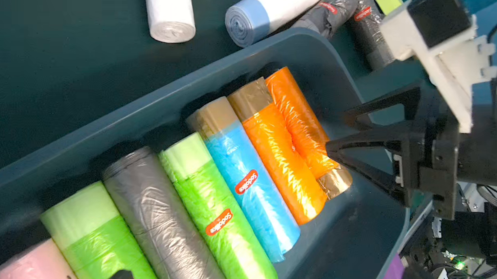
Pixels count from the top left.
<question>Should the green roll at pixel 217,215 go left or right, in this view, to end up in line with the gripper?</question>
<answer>right</answer>
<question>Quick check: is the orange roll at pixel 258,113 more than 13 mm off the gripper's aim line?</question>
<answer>yes</answer>
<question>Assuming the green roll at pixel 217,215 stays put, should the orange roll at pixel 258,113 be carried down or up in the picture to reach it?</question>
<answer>down</answer>
